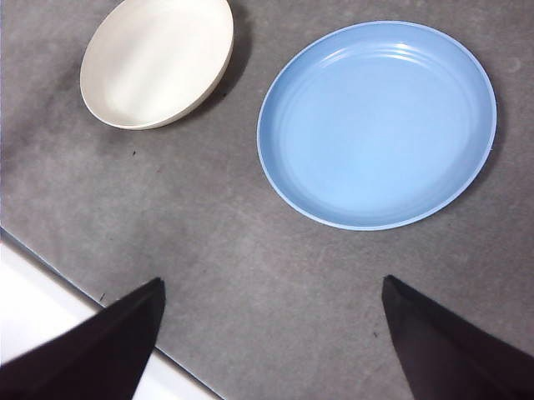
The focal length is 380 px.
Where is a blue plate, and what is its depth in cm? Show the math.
Position in the image: (378, 124)
Endpoints: (257, 125), (496, 125)
Span in the image = 496 - 257 = 239 px
Real span ≈ 20.0 cm
Distance from the camera = focal length · real span / span in the image = 380 · 20.0 / 239 = 31.8 cm
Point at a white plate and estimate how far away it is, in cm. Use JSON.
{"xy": [158, 62], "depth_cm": 45.2}
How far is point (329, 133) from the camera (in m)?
0.357
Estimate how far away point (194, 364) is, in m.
0.333
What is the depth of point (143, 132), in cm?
43.4
